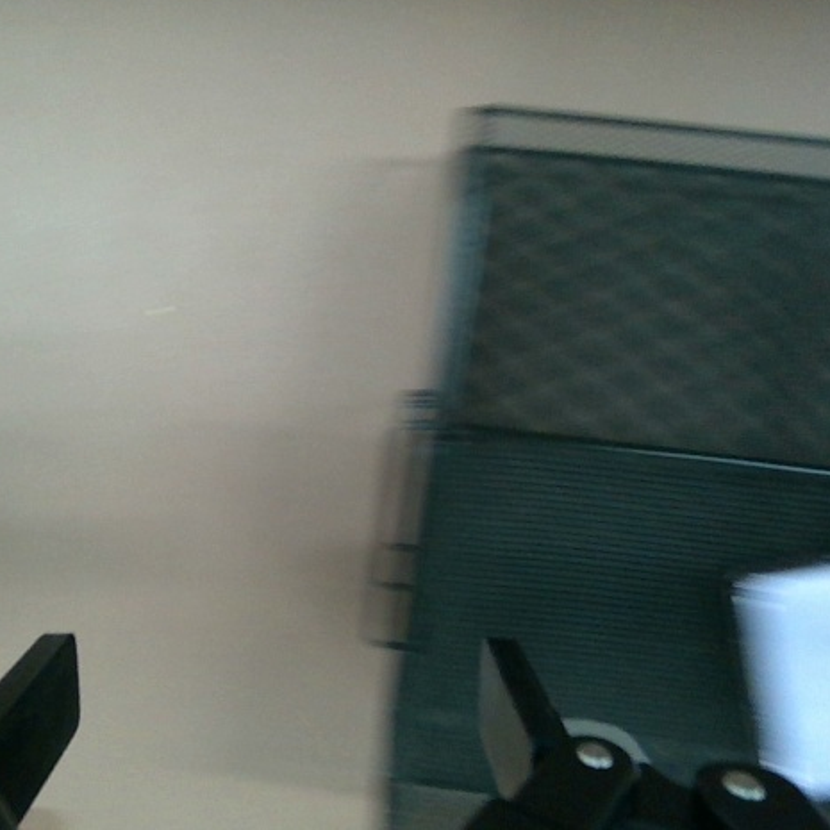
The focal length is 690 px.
> How far should the end effector advance along its axis to be level with the white phone at (823, 670)? Reply in plain English.
I'd say 0.078 m.
> What's the left-right and up-down distance between where the gripper is pointing and the white phone at (823, 670)? Reply in plain English.
That's 0.191 m right and 0.046 m down.
